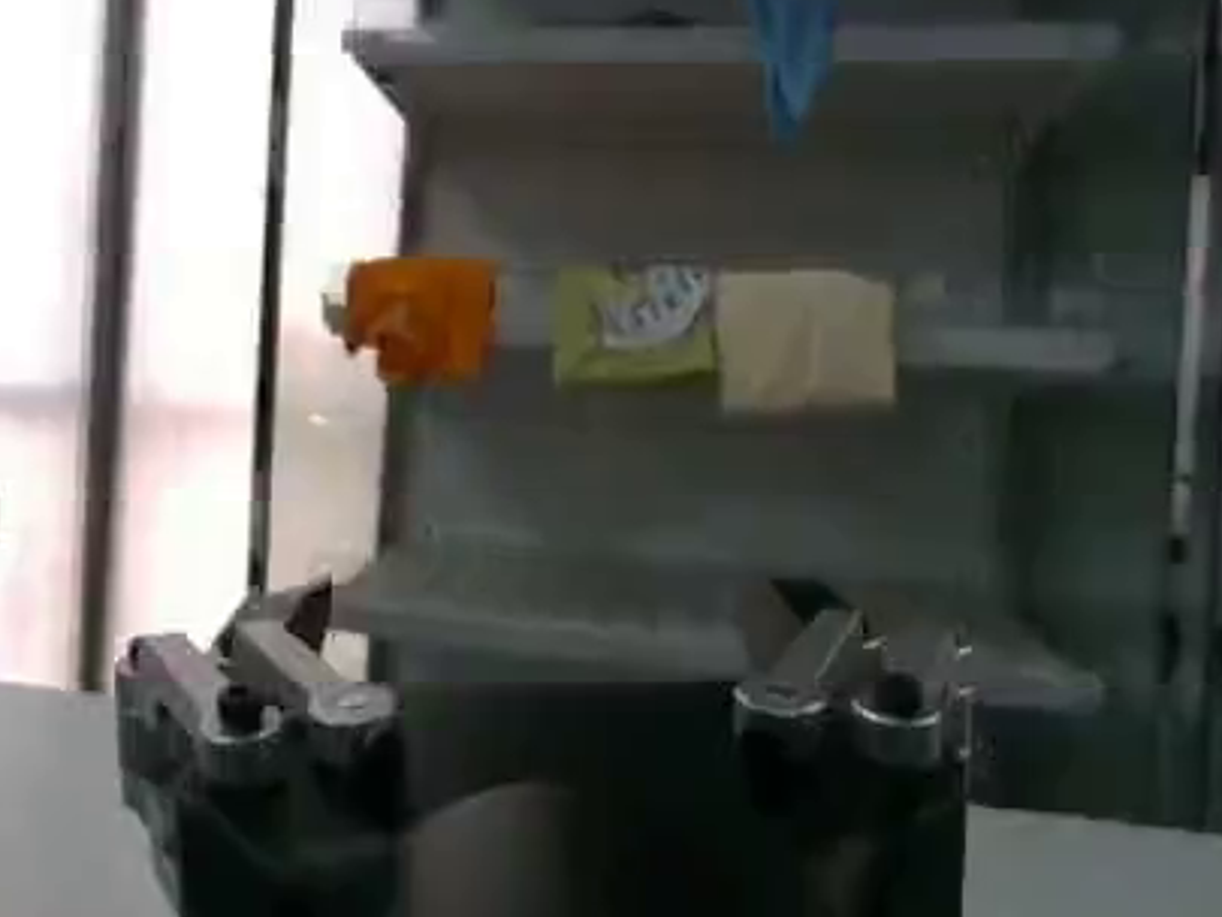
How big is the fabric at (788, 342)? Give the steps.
Physical size ≈ 18.9 cm
Endpoints: (719, 342), (894, 342)
Size in the image = 894 − 719 = 175 px
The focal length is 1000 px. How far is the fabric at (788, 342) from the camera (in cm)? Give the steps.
Distance from the camera = focal length × physical size / size in the image = 1000 × 18.9 / 175 = 108.0 cm
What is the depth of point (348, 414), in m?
1.40
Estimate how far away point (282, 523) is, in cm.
117.1
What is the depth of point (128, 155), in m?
1.96
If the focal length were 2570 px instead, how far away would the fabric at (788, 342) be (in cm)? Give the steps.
Distance from the camera = focal length × physical size / size in the image = 2570 × 18.9 / 175 = 277.6 cm
